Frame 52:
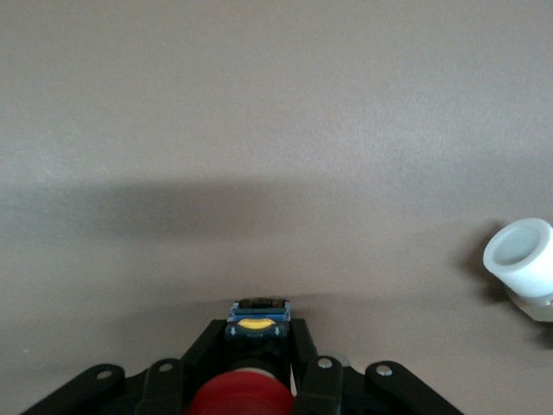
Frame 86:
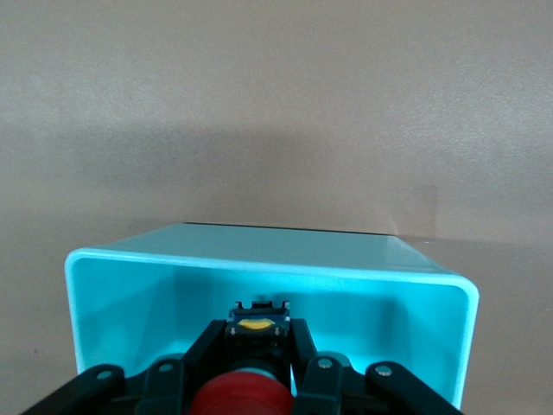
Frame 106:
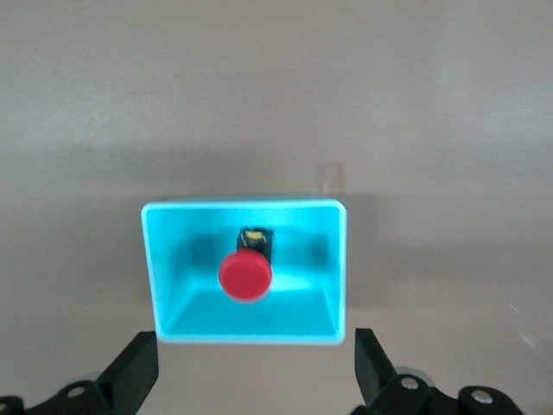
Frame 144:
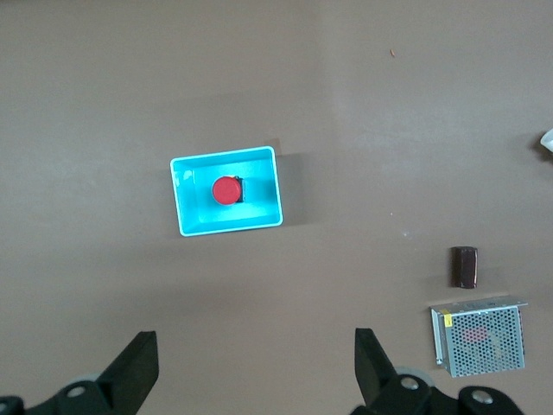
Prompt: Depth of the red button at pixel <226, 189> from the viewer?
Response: approximately 45.0 centimeters

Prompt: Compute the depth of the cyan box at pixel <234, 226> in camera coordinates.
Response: approximately 47.9 centimeters

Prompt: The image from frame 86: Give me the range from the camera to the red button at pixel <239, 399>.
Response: approximately 10.6 centimeters

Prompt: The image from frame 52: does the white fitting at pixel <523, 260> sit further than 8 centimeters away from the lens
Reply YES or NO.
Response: YES

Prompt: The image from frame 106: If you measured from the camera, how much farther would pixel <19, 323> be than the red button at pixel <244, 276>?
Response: approximately 10.9 centimeters

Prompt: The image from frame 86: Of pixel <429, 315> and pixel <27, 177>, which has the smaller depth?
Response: pixel <429, 315>

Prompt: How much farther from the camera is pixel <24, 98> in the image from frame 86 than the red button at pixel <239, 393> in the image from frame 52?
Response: 7.7 centimeters

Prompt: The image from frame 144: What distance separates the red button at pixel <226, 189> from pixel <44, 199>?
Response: approximately 32.4 centimeters

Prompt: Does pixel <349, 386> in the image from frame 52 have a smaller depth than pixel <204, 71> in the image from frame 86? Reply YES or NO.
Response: YES

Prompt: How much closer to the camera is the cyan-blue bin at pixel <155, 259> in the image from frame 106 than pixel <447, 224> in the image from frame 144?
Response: 27.3 centimeters

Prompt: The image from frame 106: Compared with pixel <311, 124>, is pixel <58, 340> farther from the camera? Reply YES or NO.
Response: YES

